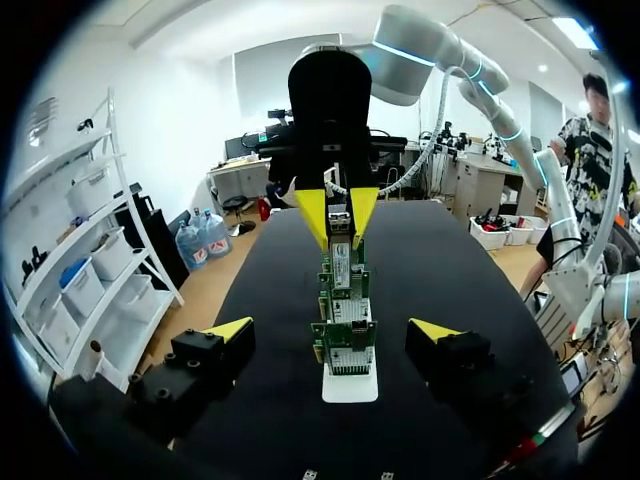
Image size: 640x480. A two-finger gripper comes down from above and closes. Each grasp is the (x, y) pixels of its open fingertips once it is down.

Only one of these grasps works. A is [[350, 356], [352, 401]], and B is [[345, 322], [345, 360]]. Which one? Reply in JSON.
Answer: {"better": "B", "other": "misses"}

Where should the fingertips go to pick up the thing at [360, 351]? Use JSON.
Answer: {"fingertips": [[308, 340], [380, 336]]}

